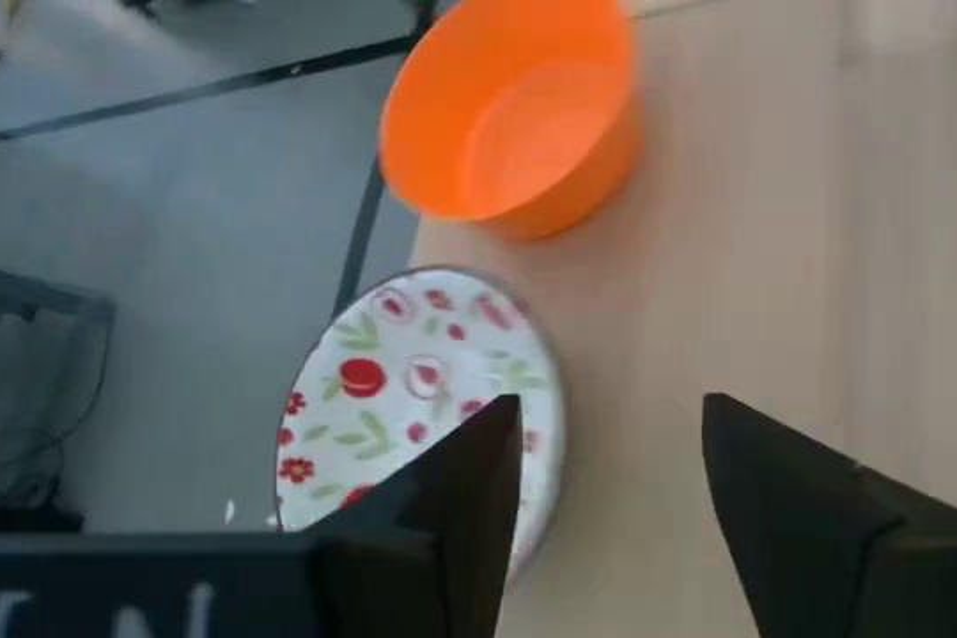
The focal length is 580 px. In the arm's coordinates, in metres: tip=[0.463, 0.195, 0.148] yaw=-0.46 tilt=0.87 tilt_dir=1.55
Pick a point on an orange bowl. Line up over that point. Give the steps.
Orange bowl: at (511, 133)
Going straight down, the gripper lands at: (730, 488)
Error right in the image ≈ -0.077 m
Error up in the image ≈ 0.163 m
Image right, in the arm's axes = (cos(yaw), sin(yaw)) = (cos(-0.46), sin(-0.46)) = (0.896, -0.444)
Image up, in the arm's axes = (-sin(yaw), cos(yaw)) = (0.444, 0.896)
Move = error right × image right + error up × image up = -0.077 × (0.896, -0.444) + 0.163 × (0.444, 0.896) = (0.003, 0.180) m
New position = tip + move = (0.463, 0.195) + (0.003, 0.180) = (0.466, 0.375) m
Distance to move = √(0.003² + 0.180²) = 0.180 m
Already lined up (within 0.02 m)? 0.180 ≥ 0.02, so no
